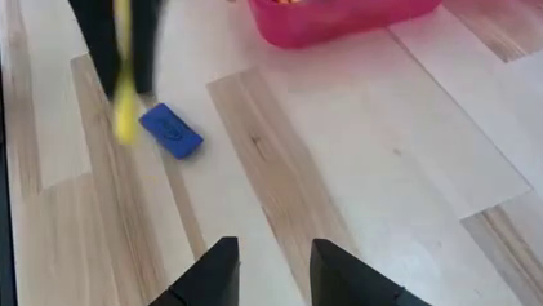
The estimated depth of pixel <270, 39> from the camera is 30.2 cm.
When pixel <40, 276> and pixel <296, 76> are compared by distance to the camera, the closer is pixel <40, 276>.
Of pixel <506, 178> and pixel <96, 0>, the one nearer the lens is pixel <96, 0>.
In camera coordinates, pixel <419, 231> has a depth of 21.7 cm.
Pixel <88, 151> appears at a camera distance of 26.3 cm.
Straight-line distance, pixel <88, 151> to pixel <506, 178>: 24.5 cm.
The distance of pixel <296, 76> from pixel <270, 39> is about 3.7 cm.
